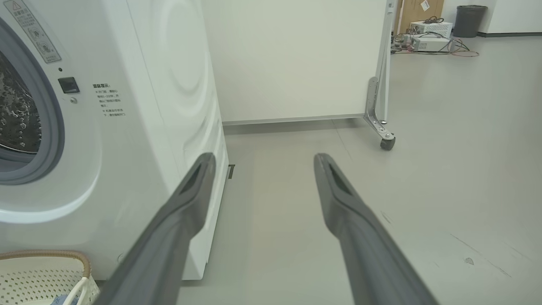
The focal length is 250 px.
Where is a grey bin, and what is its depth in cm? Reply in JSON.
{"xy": [467, 20], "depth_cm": 242.9}
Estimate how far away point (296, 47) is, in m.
0.954
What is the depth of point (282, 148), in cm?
108.0
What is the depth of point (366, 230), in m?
0.074
